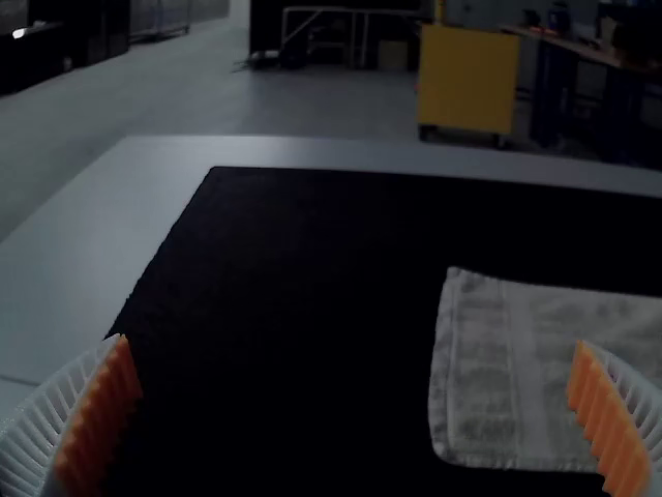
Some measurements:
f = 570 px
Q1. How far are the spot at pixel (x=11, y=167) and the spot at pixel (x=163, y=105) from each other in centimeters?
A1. 170

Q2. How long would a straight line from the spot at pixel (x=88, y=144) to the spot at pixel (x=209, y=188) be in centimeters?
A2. 342

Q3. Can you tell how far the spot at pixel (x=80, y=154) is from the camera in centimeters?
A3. 345

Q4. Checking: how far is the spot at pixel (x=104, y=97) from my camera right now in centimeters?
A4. 498

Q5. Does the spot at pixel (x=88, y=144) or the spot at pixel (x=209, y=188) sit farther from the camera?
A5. spot at pixel (x=88, y=144)

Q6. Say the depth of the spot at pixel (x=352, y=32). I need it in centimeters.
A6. 620

